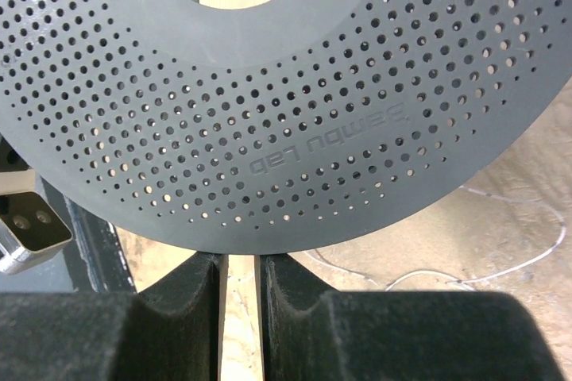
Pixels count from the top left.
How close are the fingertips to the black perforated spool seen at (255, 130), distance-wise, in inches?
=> 2.4 in
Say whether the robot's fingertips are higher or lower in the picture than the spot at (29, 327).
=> higher
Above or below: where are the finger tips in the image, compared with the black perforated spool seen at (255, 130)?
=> below
